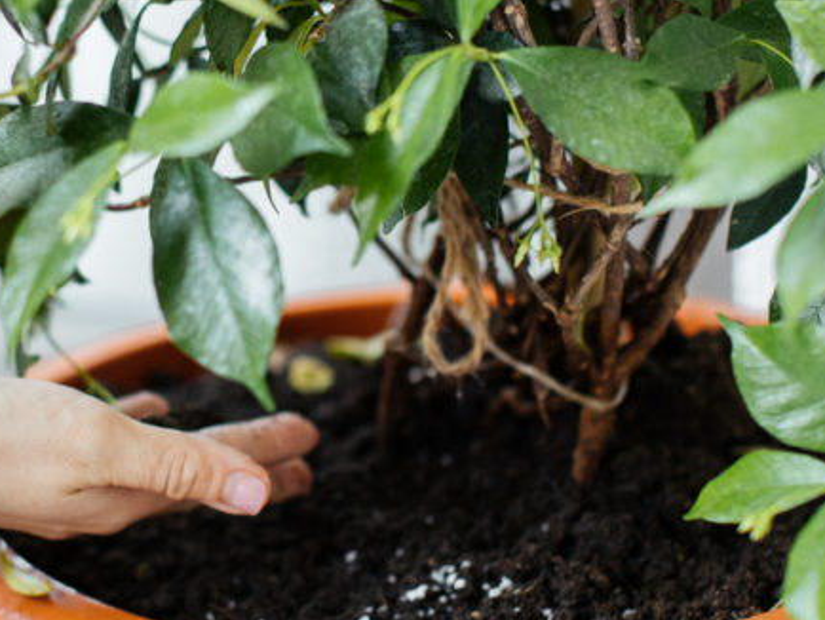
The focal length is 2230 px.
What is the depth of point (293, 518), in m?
1.157
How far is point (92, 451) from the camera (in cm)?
93.0
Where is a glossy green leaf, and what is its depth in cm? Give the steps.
Location: (215, 272)
Edges: (179, 160), (265, 406)
Apparent span = sqrt((265 - 179)^2 + (406 - 160)^2) = 261 px
Real span: about 9.2 cm
Depth = focal length * real span / apparent span = 2230 * 9.2 / 261 = 78.6 cm
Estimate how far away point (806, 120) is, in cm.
67.3
